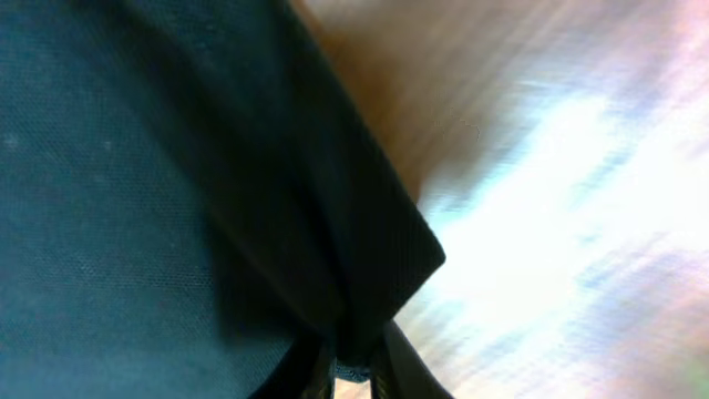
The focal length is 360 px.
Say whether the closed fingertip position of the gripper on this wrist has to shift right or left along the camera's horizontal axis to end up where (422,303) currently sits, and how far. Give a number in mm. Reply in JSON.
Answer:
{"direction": "right", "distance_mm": 19}

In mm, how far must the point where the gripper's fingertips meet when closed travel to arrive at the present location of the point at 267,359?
26

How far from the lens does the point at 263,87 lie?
0.222 ft

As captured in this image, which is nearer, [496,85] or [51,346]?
[496,85]

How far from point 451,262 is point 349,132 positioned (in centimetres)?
4.3

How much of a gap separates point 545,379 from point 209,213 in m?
0.11

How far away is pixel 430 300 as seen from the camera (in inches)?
3.77

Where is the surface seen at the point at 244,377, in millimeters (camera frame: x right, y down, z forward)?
(-31, 52, 105)

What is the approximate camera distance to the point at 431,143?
75 millimetres

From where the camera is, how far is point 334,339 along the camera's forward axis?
8.6 cm

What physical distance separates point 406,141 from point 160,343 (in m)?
0.09

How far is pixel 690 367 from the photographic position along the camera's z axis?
101 mm

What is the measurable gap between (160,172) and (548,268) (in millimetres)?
93

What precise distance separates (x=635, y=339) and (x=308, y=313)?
0.09 m

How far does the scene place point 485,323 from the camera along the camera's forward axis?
3.87 inches

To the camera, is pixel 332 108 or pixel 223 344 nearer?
pixel 332 108

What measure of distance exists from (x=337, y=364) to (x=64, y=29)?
0.09 m

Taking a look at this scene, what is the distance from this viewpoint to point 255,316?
0.301 ft

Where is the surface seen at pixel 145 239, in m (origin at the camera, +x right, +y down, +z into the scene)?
(-0.048, 0.010, 0.084)

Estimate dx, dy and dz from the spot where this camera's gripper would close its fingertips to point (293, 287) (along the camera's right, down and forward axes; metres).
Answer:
(-0.013, -0.014, -0.011)

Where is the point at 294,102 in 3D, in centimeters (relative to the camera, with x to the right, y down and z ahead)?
(-1.1, -1.8, 6.8)

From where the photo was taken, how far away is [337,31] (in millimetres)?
67

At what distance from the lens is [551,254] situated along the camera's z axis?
0.09 metres

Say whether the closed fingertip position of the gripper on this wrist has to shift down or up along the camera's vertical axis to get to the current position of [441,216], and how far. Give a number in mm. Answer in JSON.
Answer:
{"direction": "up", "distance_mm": 31}

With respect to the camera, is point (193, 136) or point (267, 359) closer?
point (193, 136)
